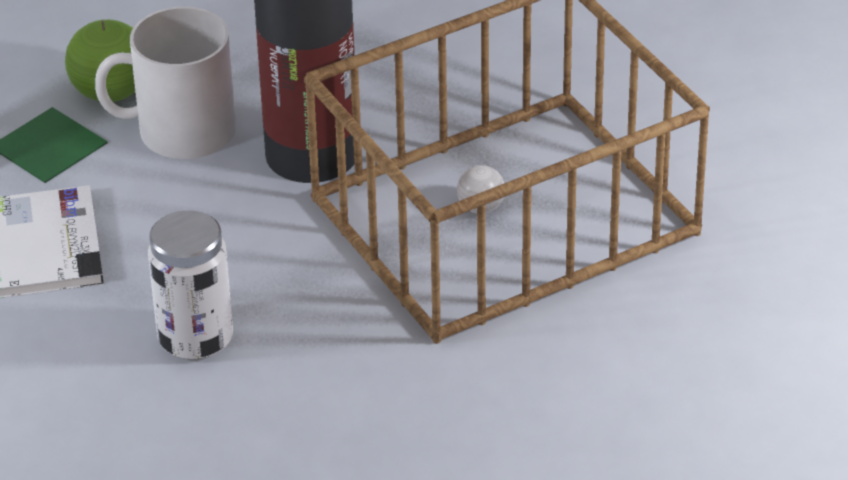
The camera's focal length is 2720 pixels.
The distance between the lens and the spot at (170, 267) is 228 centimeters.
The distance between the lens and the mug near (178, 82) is 249 centimeters.
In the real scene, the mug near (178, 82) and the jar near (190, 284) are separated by 28 centimeters, point to point.
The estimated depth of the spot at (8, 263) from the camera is 243 centimeters.
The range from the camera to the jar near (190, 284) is 228 centimeters.
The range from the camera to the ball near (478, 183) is 245 centimeters.
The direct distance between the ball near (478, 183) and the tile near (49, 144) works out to 42 centimeters.
